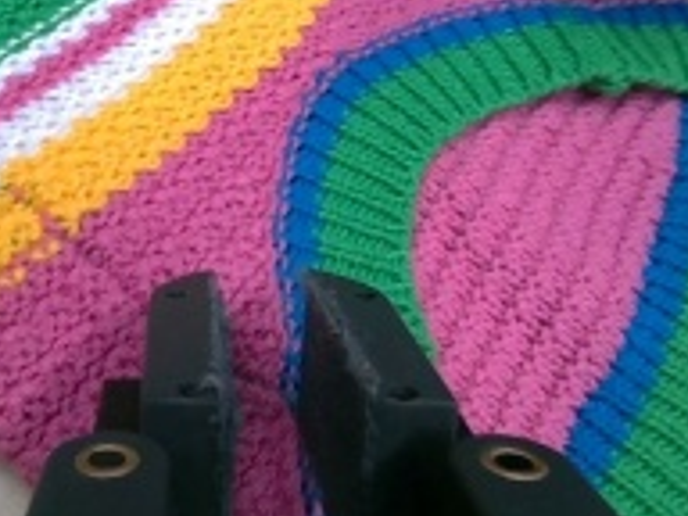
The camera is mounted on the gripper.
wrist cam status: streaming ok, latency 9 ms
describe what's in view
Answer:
A black two-fingered gripper is over a pink knitted garment with blue and green ribbed trim and yellow, white and green stripes.
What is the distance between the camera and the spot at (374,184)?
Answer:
From the look of it, the spot at (374,184) is 12.3 centimetres from the camera.
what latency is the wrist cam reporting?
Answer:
9 ms
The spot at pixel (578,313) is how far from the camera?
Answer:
Looking through the camera, the spot at pixel (578,313) is about 12.1 centimetres away.
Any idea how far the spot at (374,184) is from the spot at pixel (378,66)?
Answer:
Straight-line distance, the spot at (374,184) to the spot at pixel (378,66): 2.7 centimetres.
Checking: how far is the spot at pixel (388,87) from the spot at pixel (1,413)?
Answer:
The distance separating the spot at pixel (388,87) and the spot at pixel (1,413) is roughly 8.4 centimetres.
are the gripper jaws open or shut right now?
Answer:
Open, with a gap between them
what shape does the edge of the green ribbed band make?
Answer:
It makes a rounded curve, like part of an oval.
